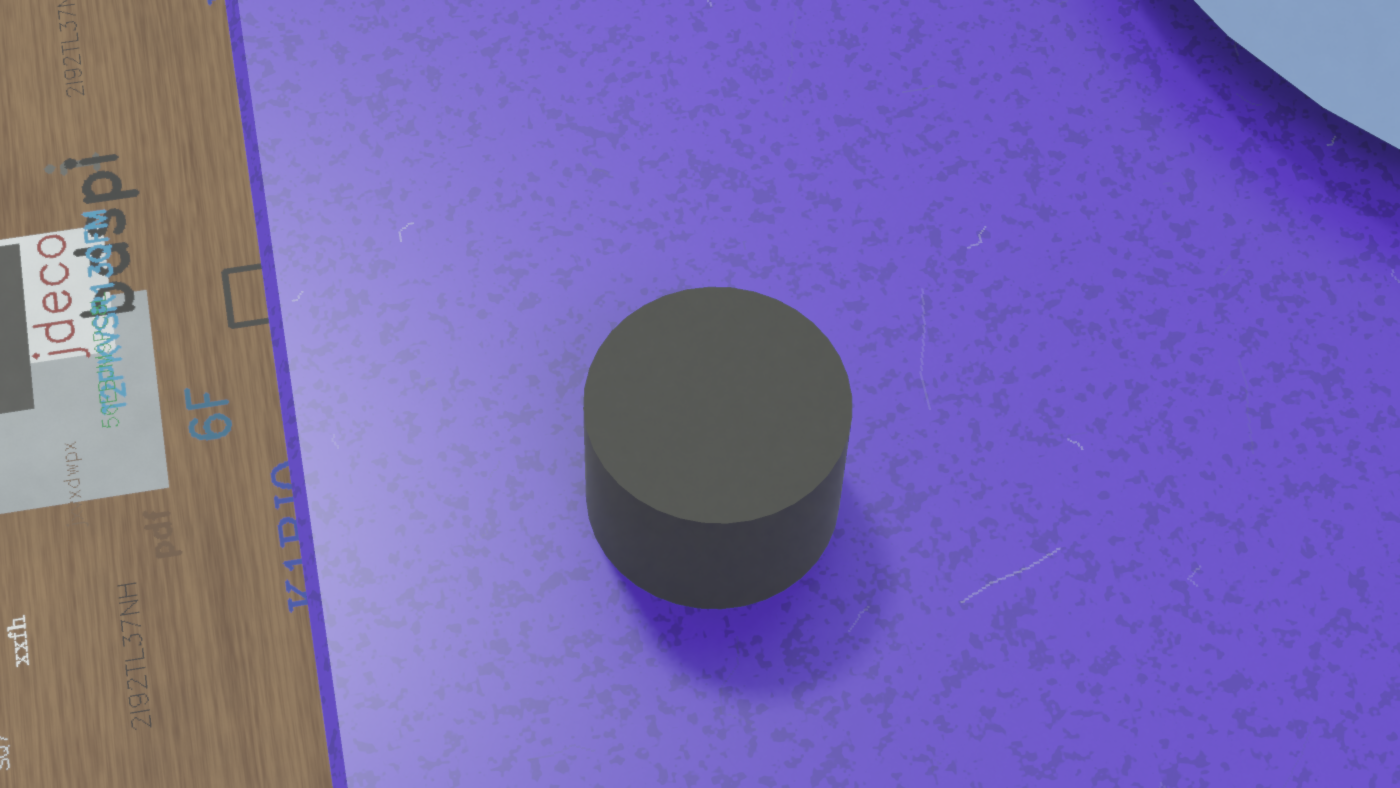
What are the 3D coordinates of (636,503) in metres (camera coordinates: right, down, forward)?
(-0.008, 0.014, 0.372)

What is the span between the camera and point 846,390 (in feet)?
1.24

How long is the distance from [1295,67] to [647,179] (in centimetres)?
9.6

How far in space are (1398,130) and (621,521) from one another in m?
0.13

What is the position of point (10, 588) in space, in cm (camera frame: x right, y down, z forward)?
(-34.0, 9.6, 142.5)

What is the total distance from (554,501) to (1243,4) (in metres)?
0.13

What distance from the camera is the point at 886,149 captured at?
42.9 centimetres

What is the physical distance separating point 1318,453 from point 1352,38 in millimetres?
64

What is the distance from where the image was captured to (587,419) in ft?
1.23

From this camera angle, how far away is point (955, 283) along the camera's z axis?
1.371 ft

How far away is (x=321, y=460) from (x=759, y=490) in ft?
0.22

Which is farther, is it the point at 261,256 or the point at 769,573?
the point at 261,256

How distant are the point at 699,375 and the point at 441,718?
0.06 metres

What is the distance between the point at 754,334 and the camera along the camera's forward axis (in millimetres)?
382

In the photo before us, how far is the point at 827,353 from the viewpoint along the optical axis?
381 mm

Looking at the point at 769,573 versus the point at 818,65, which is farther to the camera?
the point at 818,65

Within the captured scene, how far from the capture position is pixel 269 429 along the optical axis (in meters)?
1.47

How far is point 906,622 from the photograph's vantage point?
0.39 m

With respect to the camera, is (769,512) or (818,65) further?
(818,65)

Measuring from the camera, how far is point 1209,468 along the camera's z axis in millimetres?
404

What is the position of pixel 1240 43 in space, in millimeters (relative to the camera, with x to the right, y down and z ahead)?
(79, -51, 422)
